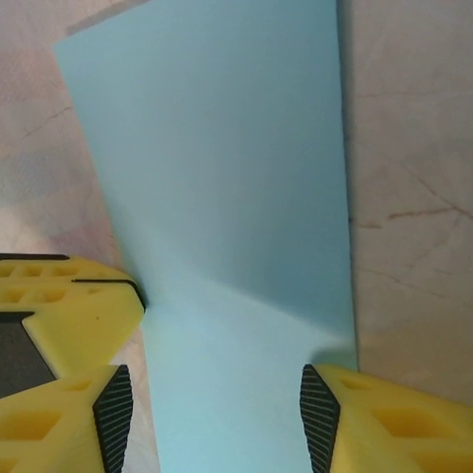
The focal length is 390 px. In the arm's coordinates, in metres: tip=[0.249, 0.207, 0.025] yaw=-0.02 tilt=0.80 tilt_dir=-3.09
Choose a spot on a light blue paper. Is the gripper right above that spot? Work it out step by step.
Light blue paper: pixel (207, 101)
Where the gripper would land: (264, 344)
Error right in the image ≈ -0.019 m
Error up in the image ≈ 0.061 m
Image right, in the arm's axes = (cos(yaw), sin(yaw)) = (cos(-0.02), sin(-0.02)) = (1.000, -0.020)
Image up, in the arm's axes = (-sin(yaw), cos(yaw)) = (0.020, 1.000)
Move = error right × image right + error up × image up = -0.019 × (1.000, -0.020) + 0.061 × (0.020, 1.000) = (-0.018, 0.061) m
Goal = tip + move = (0.249, 0.207) + (-0.018, 0.061) = (0.231, 0.268) m
Length of the move = √((-0.018)² + 0.061²) = 0.064 m
Lined up (within 0.02 m)? 0.064 ≥ 0.02, so no
